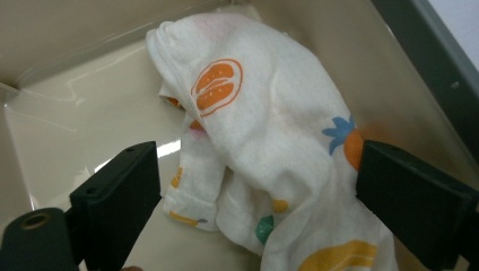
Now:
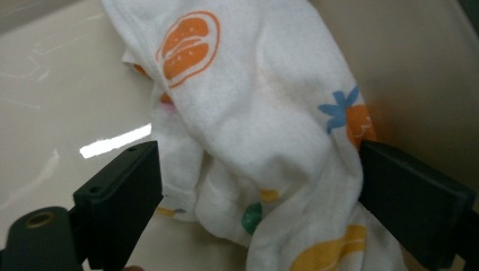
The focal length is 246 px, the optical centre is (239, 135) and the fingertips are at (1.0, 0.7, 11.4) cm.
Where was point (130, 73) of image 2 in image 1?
[163, 105]
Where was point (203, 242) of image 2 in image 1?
[223, 250]
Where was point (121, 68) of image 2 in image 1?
[156, 100]
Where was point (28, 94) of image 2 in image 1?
[67, 119]
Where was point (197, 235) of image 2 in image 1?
[218, 244]
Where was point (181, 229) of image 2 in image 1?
[204, 238]
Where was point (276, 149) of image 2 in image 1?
[285, 166]
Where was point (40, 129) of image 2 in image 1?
[74, 149]
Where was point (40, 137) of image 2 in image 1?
[73, 156]
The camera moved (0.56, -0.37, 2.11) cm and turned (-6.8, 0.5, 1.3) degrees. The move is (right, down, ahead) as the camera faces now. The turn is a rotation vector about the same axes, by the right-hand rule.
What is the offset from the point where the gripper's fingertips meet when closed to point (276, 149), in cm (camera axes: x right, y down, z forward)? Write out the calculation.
In image 1: (285, 166)
Lens distortion: small
Without the rotation = (285, 166) rotated by (6.8, -0.5, -1.3) degrees = (283, 136)
Parallax in y = 136 − 149 = -13 px
Pixels from centre = 136 − 135 = 1 px
Depth = (focal length × move down − pixels from centre × move ahead) / parallax = (246 × (-0.37) − 1 × 2.11) / (-13) = (-91.02 − 2.11) / (-13) = -93.13 / (-13) = 7.2 cm
Right of the camera = (x − centre x) × depth / focal length = (276 − 239) × 7.2 / 246 = 1.1 cm
Down from the camera = (y − centre y) × depth / focal length = (149 − 135) × 7.2 / 246 = 0.4 cm
Offset = (right, down, depth) − fingertips = (1.1, 0.4, 7.2) − (1.0, 0.7, 11.4) = (0.1, -0.3, -4.2) cm
Would closing now pinch that exact spot? maybe
